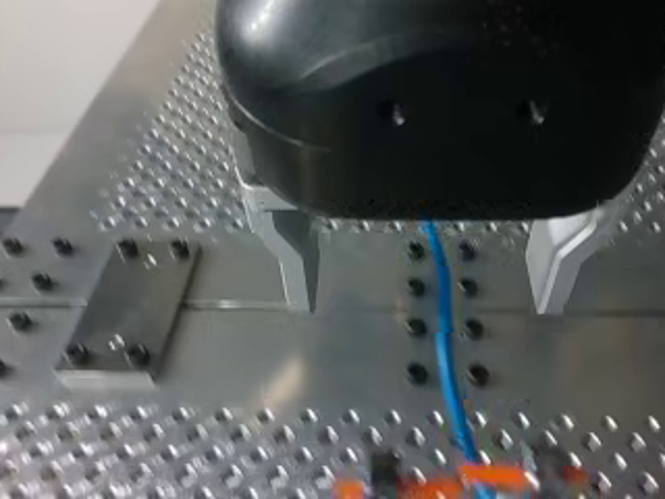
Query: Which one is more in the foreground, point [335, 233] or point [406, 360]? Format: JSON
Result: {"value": "point [406, 360]"}
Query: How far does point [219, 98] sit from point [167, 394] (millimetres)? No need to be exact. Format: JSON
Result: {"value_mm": 279}
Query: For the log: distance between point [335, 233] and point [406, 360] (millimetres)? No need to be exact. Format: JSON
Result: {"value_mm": 106}
